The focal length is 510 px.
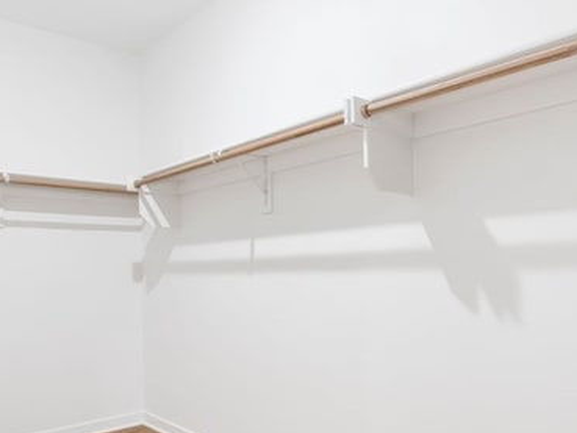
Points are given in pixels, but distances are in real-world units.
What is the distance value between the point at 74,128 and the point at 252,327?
177 cm

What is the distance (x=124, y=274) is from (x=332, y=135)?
6.31 ft

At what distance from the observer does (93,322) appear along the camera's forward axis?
3.20 meters

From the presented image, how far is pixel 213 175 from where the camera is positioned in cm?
279

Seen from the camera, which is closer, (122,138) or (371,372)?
(371,372)

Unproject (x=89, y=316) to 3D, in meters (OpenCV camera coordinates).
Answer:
(-1.25, 0.63, 3.20)

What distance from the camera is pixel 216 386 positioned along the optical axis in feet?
8.87

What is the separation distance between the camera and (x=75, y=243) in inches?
126

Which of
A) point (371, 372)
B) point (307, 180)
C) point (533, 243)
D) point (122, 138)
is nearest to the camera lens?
point (533, 243)

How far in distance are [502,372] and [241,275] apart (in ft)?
4.59

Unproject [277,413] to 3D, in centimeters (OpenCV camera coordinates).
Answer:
(-5, 92, 232)

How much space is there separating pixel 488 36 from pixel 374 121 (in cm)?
43

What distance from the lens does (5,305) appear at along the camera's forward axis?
2895 mm

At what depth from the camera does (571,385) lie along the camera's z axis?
1.38 metres

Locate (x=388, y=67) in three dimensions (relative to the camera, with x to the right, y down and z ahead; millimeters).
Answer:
(370, -541, 1946)

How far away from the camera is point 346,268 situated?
2.05 meters

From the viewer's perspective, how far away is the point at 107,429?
317 centimetres

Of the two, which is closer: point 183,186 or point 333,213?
point 333,213

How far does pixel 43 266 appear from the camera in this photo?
10.0ft

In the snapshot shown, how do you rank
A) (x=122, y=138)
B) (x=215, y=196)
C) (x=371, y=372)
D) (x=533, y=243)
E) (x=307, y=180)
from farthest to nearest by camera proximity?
(x=122, y=138) → (x=215, y=196) → (x=307, y=180) → (x=371, y=372) → (x=533, y=243)

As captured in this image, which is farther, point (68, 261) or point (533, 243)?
point (68, 261)

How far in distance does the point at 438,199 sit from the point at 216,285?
1.42m

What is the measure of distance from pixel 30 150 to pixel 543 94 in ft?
9.03
